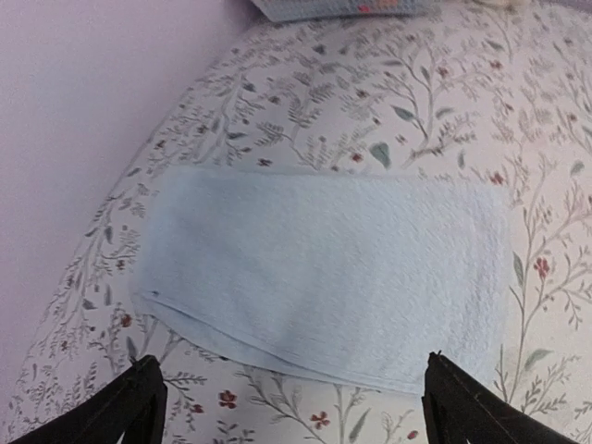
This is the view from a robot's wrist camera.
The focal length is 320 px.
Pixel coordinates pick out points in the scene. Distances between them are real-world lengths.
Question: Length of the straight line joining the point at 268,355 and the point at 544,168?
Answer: 299 mm

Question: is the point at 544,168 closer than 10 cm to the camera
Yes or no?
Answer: no

